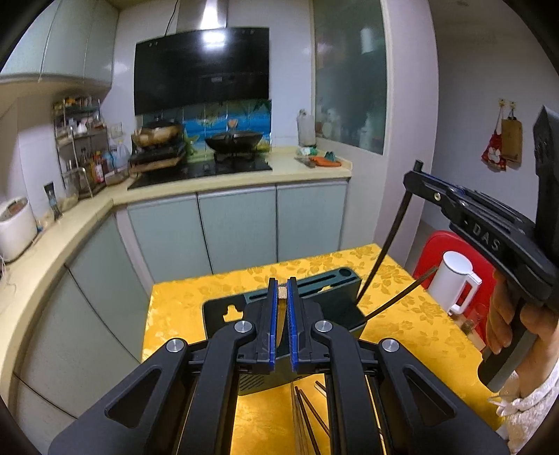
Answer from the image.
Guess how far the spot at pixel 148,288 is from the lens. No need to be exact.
Approximately 1080 mm
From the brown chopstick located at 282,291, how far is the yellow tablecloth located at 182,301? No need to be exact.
Approximately 412 mm
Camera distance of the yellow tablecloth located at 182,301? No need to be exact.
Approximately 443 mm
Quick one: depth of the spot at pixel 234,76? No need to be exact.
Approximately 1012 mm
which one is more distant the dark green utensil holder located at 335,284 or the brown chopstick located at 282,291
The dark green utensil holder
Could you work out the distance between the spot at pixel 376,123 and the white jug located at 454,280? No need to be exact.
Approximately 694 mm
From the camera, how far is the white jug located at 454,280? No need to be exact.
Approximately 542 mm
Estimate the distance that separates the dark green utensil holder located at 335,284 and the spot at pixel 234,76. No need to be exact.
Approximately 1276 mm
